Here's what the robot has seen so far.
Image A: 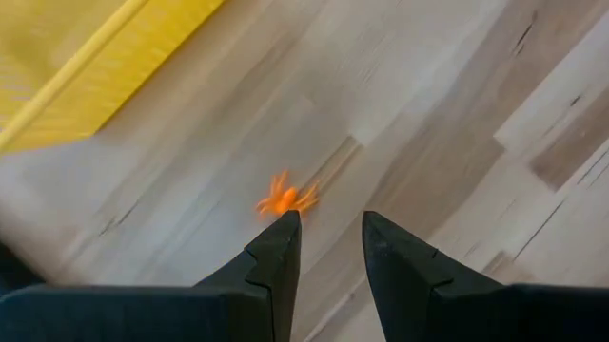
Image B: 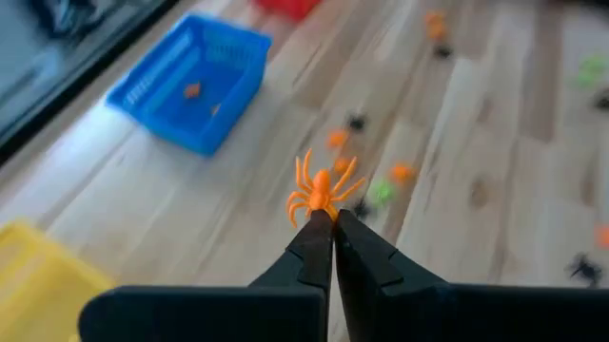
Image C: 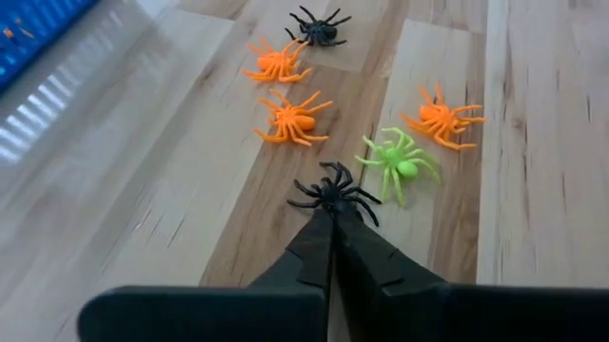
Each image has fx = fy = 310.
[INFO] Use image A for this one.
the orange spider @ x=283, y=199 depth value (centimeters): 16.3
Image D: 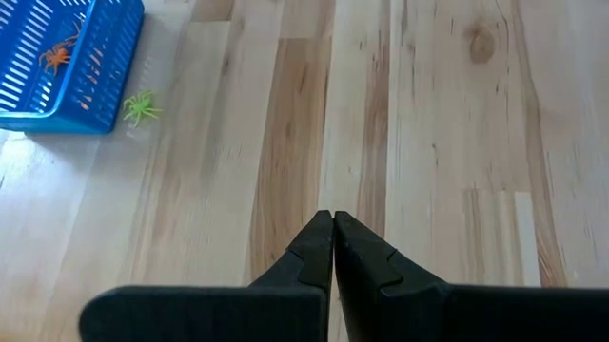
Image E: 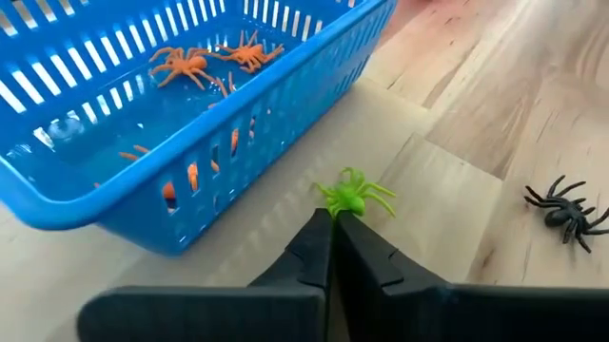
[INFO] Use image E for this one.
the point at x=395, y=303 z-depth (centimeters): 5.4
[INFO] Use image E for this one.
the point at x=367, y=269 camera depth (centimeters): 6.7
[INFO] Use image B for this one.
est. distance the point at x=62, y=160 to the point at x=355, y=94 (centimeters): 34.2
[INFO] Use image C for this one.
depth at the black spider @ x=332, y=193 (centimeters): 11.7
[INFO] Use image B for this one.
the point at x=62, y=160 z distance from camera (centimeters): 33.2
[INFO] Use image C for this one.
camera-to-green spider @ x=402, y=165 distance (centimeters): 12.3
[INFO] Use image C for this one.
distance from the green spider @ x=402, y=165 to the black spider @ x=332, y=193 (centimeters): 3.1
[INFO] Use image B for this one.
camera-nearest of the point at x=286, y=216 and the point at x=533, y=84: point at x=286, y=216
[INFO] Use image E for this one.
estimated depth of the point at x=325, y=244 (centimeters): 7.8
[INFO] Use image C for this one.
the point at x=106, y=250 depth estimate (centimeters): 10.8
